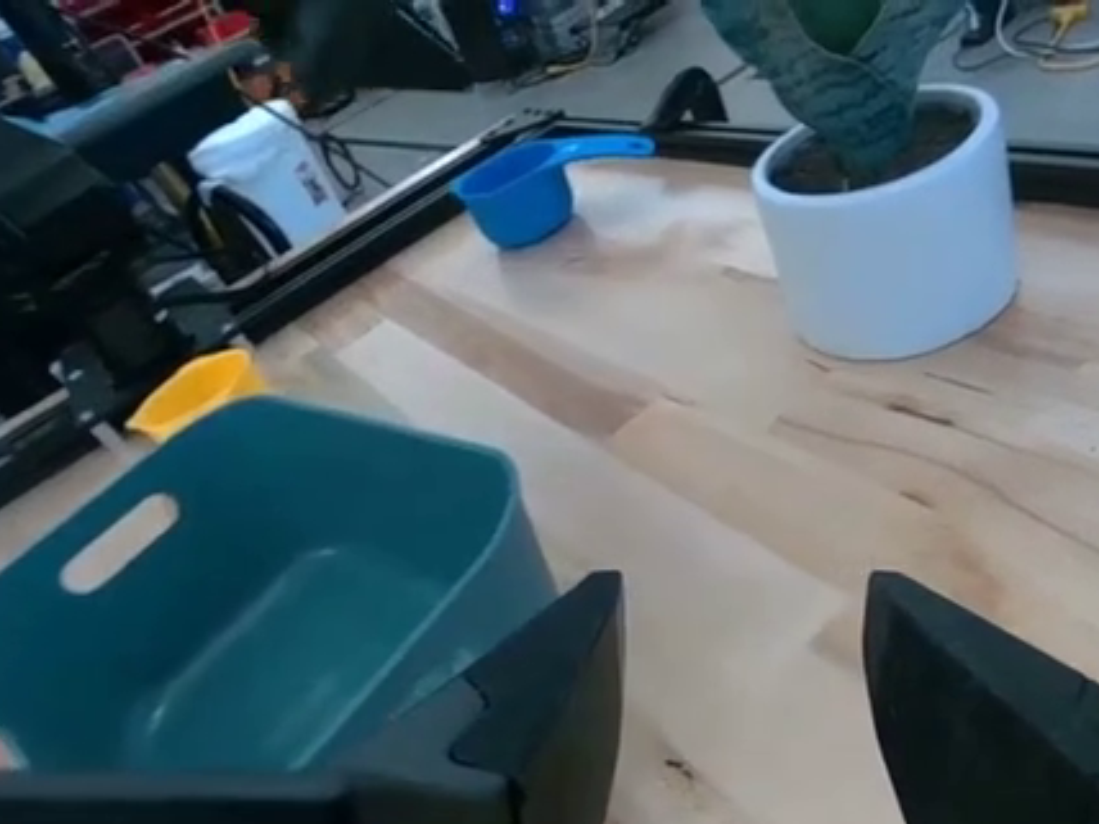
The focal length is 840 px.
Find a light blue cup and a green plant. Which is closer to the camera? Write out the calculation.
Light blue cup: at (514, 191), depth: about 56.0 cm
Green plant: at (833, 50), depth: about 28.9 cm
Comparison: 28.9 < 56.0
Closer to the camera: green plant
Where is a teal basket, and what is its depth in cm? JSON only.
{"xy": [337, 576], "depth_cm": 35.6}
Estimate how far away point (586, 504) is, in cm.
34.7
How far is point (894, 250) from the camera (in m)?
0.32
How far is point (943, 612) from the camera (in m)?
0.09
